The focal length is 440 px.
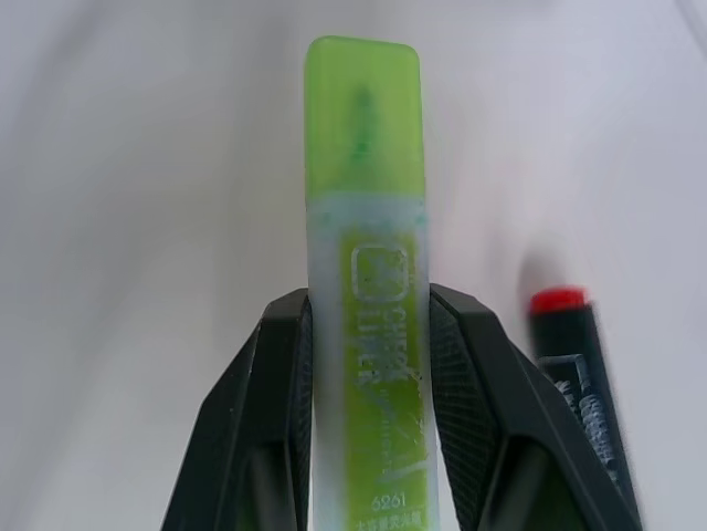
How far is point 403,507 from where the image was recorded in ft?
0.277

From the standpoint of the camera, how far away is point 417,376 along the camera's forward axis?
0.085 metres

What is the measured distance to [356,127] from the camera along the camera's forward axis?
0.086 meters

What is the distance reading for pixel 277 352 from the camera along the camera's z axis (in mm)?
68

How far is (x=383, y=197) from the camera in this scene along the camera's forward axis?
0.086m

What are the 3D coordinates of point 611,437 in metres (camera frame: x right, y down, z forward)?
(0.080, 0.052, 0.130)

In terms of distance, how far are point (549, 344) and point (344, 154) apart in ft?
0.328

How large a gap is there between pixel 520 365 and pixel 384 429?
1.22 inches

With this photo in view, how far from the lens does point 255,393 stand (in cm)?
6.3

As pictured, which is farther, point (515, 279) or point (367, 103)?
point (515, 279)

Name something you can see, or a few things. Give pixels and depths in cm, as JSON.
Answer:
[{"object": "green marker", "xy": [367, 278], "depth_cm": 8.4}]

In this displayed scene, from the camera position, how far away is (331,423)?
83mm

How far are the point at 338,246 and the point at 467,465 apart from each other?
0.044 m

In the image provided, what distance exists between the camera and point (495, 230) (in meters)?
0.149

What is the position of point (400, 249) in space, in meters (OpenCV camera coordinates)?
(0.010, -0.003, 0.086)

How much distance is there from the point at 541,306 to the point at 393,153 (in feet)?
0.291

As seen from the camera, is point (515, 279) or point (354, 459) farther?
point (515, 279)

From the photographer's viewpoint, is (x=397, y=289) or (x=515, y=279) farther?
(x=515, y=279)
